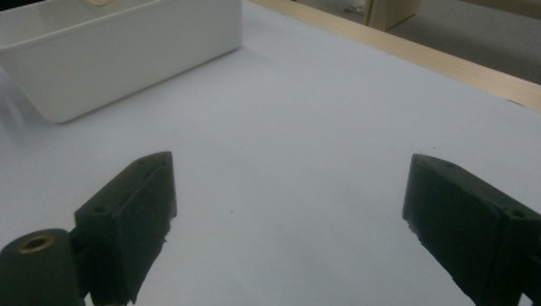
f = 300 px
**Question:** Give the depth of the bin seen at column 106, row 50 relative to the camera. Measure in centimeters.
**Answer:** Close to 30.3cm.

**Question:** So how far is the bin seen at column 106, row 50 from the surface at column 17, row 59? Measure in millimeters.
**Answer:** Somewhere around 75mm.

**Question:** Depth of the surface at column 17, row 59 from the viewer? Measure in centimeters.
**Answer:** Looks like 25.9cm.

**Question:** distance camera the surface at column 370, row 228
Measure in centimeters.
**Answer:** Its depth is about 22.8cm.

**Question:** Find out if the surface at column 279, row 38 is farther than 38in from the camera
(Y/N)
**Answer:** N.

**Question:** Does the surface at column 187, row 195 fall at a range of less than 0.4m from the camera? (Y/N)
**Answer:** Y.

